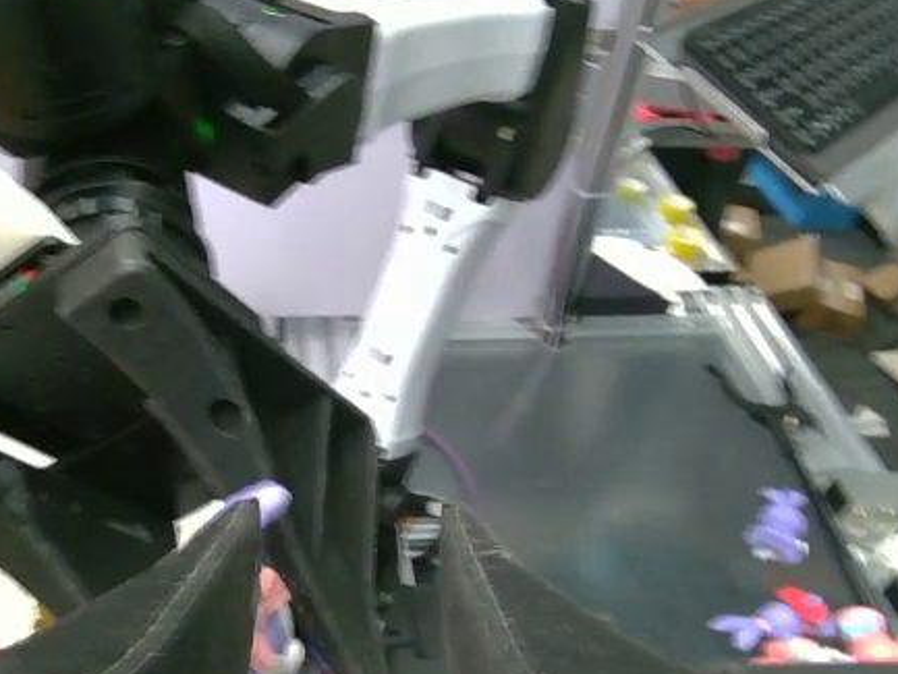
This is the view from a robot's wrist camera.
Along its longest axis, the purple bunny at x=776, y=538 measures 6.7 cm.
